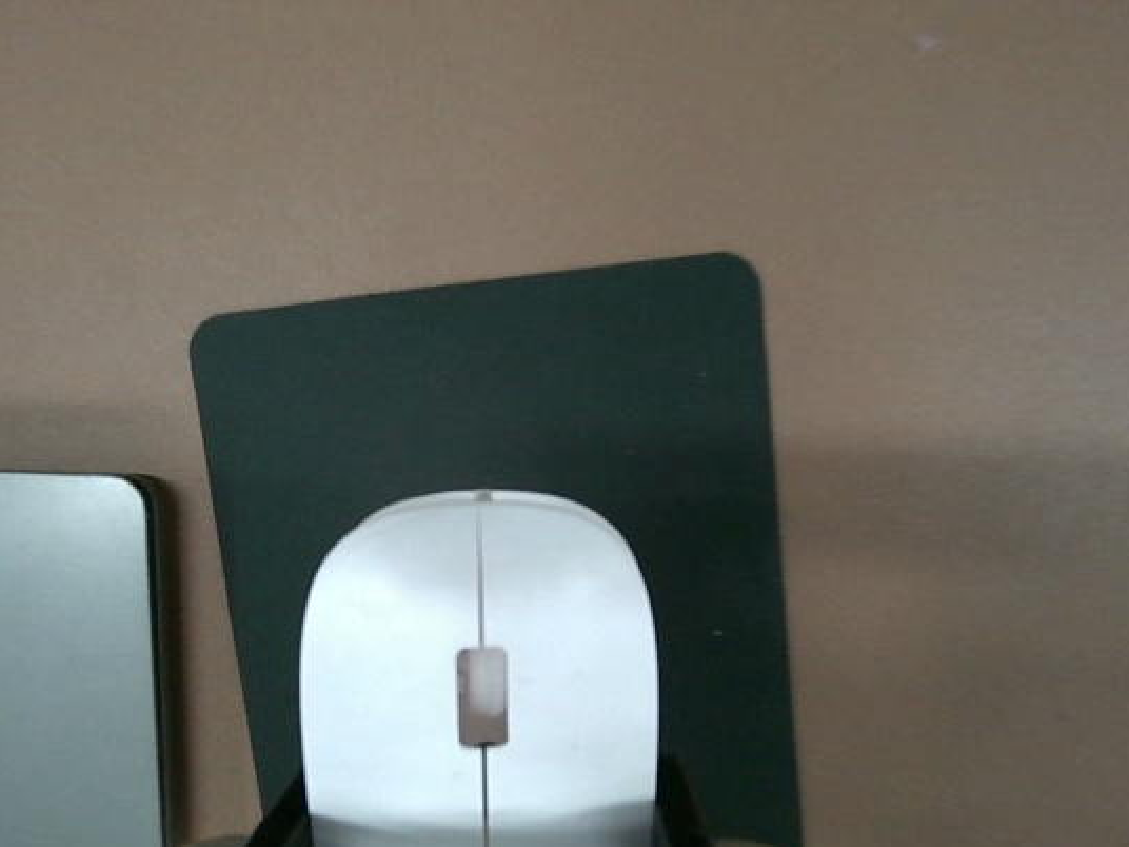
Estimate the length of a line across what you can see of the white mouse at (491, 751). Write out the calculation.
Actual size: about 5.4 cm
Endpoints: (304, 751), (656, 751)
Size in pixels = 656 - 304 = 352 px
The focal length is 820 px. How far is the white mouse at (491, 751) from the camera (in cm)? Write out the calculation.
Distance = focal length * actual size / size in pixels = 820 * 5.4 / 352 = 12.6 cm
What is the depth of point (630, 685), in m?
0.124
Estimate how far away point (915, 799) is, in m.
0.245
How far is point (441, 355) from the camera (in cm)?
23.5
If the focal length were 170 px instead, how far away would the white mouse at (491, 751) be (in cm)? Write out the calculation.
Distance = focal length * actual size / size in pixels = 170 * 5.4 / 352 = 2.6 cm
